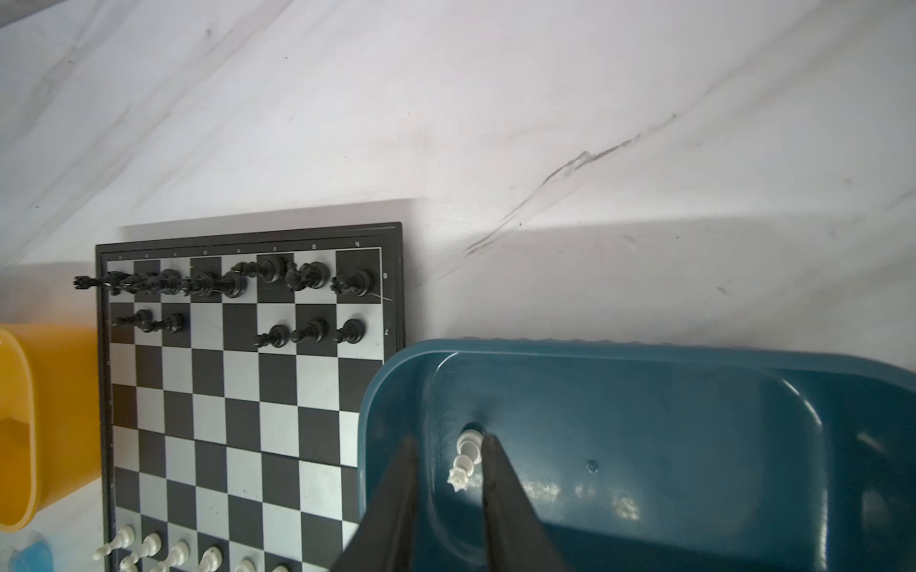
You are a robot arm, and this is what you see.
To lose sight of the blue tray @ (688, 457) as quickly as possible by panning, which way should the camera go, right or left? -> left
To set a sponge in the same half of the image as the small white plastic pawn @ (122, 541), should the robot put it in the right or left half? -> left
